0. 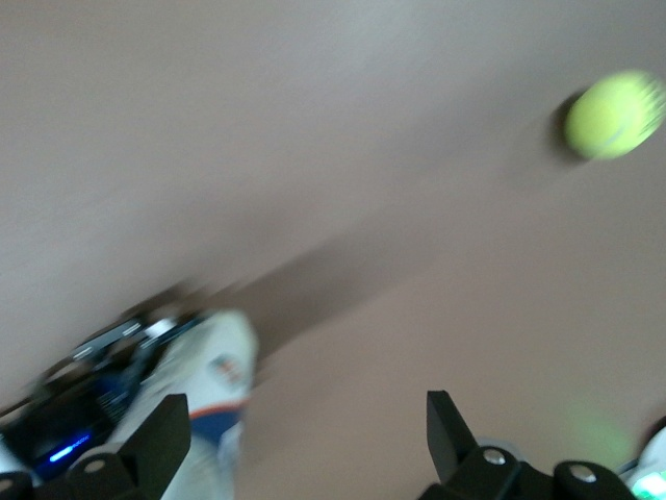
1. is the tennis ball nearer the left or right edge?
Right.
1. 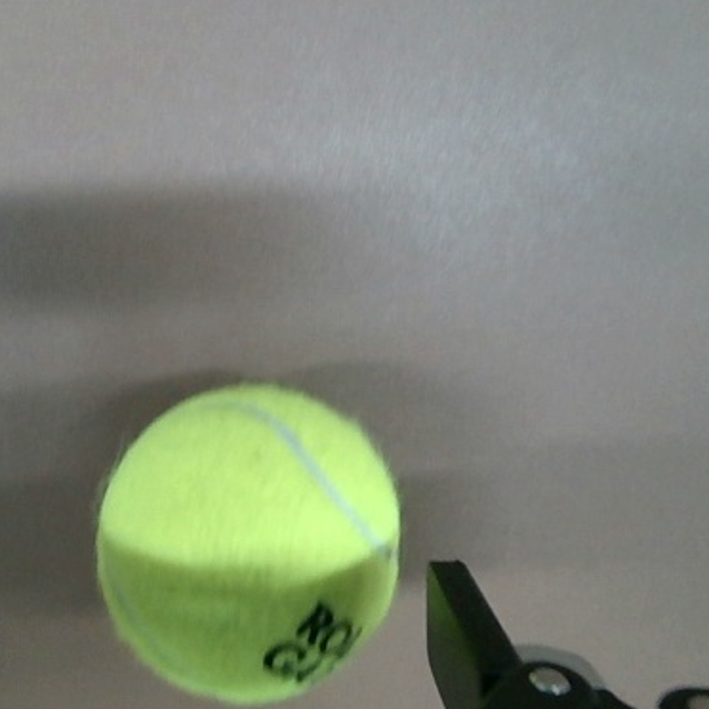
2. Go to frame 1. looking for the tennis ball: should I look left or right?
Left.
